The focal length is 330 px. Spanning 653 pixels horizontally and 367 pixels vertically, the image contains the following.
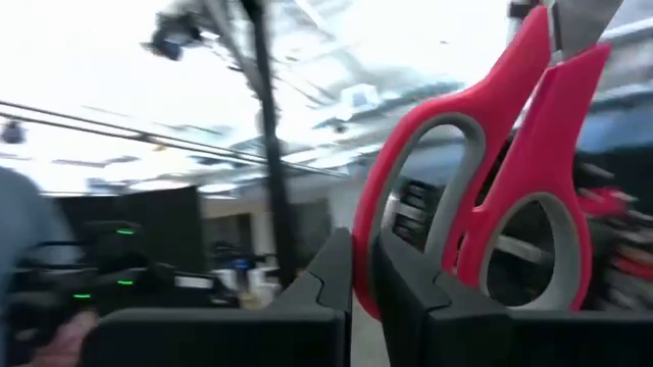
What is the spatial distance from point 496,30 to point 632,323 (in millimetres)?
4030

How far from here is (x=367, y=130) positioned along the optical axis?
4764 millimetres

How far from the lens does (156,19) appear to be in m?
2.695

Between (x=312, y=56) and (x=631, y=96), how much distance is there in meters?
3.779

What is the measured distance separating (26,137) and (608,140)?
669.9cm

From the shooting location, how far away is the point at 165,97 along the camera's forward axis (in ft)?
11.744

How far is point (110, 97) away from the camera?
11.274ft

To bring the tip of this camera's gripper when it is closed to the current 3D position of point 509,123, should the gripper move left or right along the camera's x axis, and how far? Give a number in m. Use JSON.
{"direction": "right", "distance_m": 0.041}

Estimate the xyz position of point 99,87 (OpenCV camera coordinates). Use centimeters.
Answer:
(-229.5, -98.4, 327.4)

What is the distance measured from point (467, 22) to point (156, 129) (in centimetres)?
371.7

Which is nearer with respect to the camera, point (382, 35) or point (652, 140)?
point (382, 35)

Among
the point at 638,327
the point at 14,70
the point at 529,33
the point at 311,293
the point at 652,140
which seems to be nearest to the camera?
the point at 638,327

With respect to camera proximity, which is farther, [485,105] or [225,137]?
[225,137]

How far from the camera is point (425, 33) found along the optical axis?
329.9 cm

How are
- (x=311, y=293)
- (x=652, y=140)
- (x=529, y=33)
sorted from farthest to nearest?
(x=652, y=140)
(x=529, y=33)
(x=311, y=293)

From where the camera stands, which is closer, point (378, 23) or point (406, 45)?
point (378, 23)

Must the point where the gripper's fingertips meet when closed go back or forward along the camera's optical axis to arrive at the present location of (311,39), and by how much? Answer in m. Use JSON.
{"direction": "forward", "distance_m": 3.133}

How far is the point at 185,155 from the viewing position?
172.31 inches

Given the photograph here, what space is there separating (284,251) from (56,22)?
318.7 centimetres

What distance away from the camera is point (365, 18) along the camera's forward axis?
121.12 inches

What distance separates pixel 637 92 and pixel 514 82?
5274 mm

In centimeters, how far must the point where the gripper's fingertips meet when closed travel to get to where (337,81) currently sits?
393.5

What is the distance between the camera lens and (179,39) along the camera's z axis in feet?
8.788

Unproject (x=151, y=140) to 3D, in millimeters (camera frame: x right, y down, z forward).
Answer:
(-2201, -560, 4085)

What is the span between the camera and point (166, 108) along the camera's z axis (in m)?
3.757

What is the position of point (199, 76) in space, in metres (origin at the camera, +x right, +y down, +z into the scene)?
(-1.331, -1.121, 3.398)

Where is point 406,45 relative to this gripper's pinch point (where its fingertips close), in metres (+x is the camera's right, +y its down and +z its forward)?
(0.814, -1.481, 3.322)
